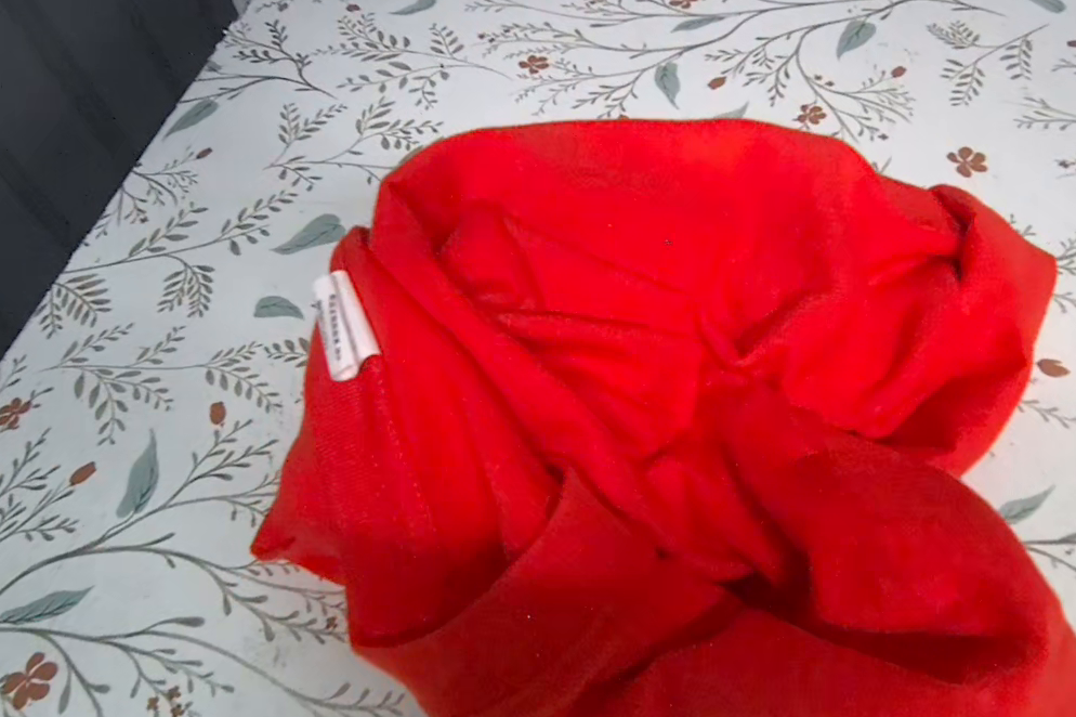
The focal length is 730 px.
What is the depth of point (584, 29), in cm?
39.2
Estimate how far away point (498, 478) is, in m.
0.177
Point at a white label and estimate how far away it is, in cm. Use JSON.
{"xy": [345, 329], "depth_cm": 18.1}
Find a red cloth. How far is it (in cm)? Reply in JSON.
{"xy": [641, 519], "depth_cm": 19.4}
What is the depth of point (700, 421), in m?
0.225
